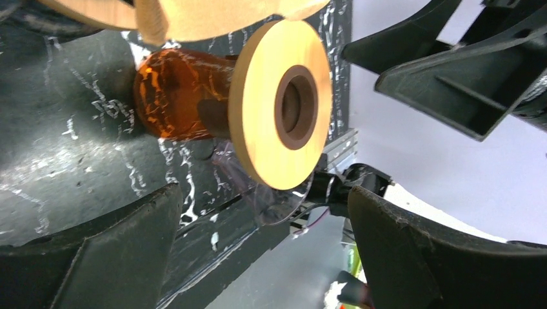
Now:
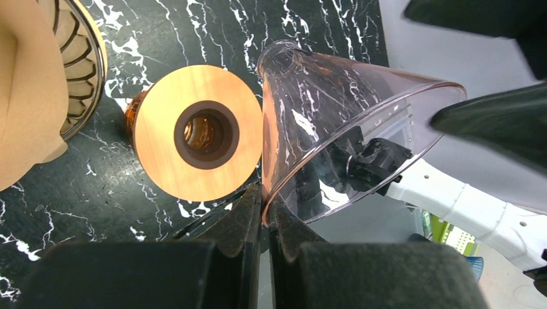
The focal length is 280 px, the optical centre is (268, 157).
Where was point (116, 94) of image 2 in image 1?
[134, 38]
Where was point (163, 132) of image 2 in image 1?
[269, 81]
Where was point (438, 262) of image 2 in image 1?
on the gripper
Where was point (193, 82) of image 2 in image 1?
[300, 37]
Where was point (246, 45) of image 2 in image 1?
hidden
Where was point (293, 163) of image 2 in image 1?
moved
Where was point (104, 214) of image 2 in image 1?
[70, 201]
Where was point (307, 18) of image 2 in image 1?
hidden
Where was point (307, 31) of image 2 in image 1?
hidden
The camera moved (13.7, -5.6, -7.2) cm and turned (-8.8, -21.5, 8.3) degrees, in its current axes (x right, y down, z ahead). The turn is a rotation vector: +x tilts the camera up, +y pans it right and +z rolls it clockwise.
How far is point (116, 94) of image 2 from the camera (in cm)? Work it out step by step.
In image 1: (134, 38)
Lens distortion: small
Without the rotation = (134, 38) rotated by (8.8, 21.5, -8.3) degrees = (225, 13)
Disparity in x = 225 - 116 = 109 px
Pixels from centre = 225 - 268 = -43 px
Depth = (focal length * move right - pixels from centre * move ahead) / disparity = (280 * 13.7 - (-43) * (-7.2)) / 109 = (3836 - 309.6) / 109 = 3526.4 / 109 = 32.4 cm
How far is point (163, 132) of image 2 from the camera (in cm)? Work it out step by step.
In image 1: (269, 81)
Lens distortion: small
Without the rotation = (269, 81) rotated by (8.8, 21.5, -8.3) degrees = (366, 17)
Disparity in x = 366 - 163 = 203 px
Pixels from centre = 366 - 268 = 98 px
Depth = (focal length * move right - pixels from centre * move ahead) / disparity = (280 * 13.7 - 98 * (-7.2)) / 203 = (3836 - (-705.6)) / 203 = 4541.6 / 203 = 22.4 cm
